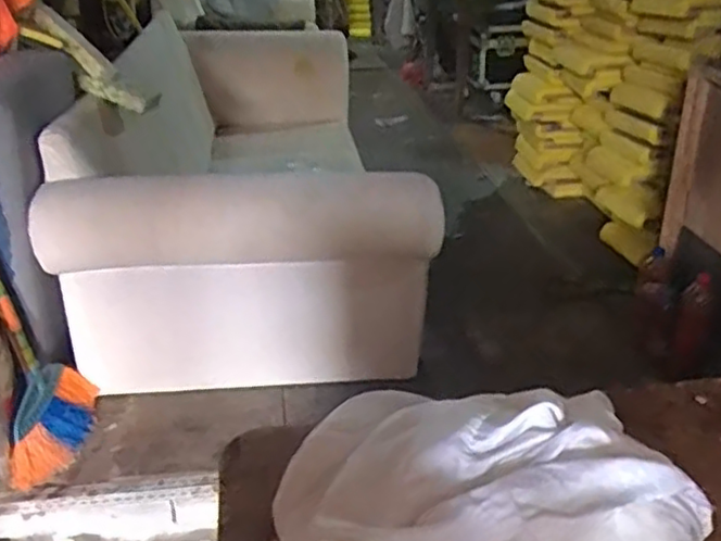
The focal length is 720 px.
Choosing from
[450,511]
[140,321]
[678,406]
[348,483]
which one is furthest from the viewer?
[140,321]

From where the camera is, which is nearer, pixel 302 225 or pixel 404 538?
pixel 404 538

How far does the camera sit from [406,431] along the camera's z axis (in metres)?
0.751

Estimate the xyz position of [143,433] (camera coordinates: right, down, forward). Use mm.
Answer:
(-569, 429, 1871)

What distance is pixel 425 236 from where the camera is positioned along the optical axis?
1.710 metres

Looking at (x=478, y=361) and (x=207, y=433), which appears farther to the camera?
(x=478, y=361)

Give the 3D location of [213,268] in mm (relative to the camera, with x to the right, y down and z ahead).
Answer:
(-367, -4, 1784)

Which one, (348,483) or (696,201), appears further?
(696,201)

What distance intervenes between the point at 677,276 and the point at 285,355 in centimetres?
111.0

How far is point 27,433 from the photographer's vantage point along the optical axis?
173.8cm

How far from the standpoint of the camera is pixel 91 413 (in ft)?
6.207

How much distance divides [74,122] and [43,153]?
0.296 m

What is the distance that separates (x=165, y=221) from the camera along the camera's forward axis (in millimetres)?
1670

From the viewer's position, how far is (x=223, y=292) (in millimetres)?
1832

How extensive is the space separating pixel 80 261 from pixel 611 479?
1448 millimetres

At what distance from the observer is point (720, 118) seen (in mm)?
1968

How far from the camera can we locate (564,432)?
0.675m

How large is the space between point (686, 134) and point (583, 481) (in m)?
1.690

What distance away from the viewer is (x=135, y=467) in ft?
6.162

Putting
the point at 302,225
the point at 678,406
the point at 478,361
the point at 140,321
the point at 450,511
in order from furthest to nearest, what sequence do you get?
the point at 478,361 > the point at 140,321 > the point at 302,225 > the point at 678,406 > the point at 450,511

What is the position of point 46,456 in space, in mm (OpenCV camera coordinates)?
(-787, 466, 1772)

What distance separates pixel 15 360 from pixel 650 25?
2.309 metres

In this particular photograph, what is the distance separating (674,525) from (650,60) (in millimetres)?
2272
